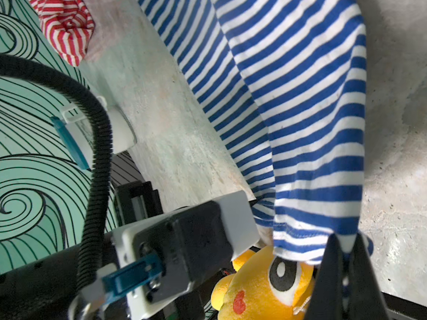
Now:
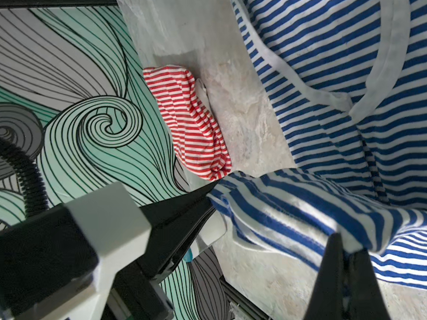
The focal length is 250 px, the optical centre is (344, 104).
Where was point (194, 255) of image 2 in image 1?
[87, 156]
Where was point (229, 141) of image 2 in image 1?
out of view
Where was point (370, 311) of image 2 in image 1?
on the gripper
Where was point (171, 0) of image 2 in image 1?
out of view
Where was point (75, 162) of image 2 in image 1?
out of view
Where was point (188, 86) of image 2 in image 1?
out of view
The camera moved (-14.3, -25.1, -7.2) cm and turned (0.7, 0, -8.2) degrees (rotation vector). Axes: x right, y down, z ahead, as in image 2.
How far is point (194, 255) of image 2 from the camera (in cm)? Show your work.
Same point in image 1: (87, 156)
Lens distortion: small, but non-square pixels can throw off triangulation
Depth ≈ 48.3 cm
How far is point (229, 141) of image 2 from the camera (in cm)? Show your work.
Same point in image 1: out of view, so can't triangulate
Depth ≈ 40.0 cm
